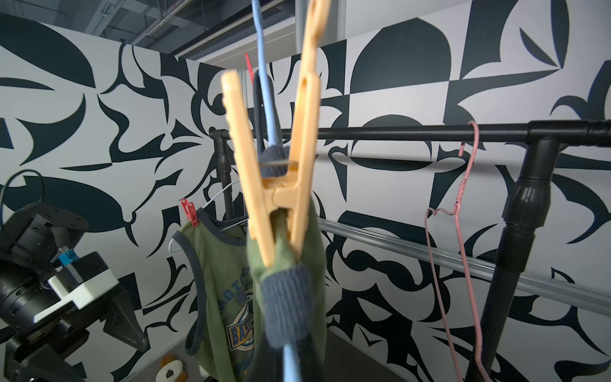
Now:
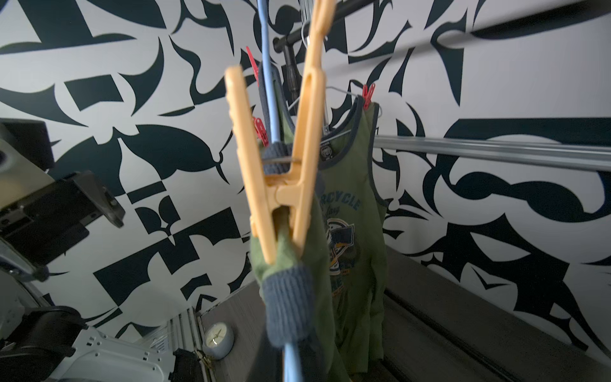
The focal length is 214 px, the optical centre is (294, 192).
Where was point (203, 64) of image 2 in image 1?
[131, 126]
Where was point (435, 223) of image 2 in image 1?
[334, 289]
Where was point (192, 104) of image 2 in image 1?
[109, 161]
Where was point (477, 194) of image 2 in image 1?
[359, 267]
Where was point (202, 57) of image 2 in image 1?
[131, 120]
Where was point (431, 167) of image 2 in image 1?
[330, 243]
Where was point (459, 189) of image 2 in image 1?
[348, 262]
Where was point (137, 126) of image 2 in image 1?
[26, 177]
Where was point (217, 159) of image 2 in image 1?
[128, 220]
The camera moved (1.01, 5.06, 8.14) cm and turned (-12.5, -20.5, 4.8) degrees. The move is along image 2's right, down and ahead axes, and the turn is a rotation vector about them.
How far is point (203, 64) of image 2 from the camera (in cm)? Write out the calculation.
Match in image 1: (131, 126)
Lens distortion: small, but non-square pixels can throw off triangulation
Depth by eye ≈ 62.6 cm
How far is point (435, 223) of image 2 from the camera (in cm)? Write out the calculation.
Match in image 1: (334, 289)
Lens distortion: small, but non-square pixels can throw off triangulation
Depth by eye ≈ 66.9 cm
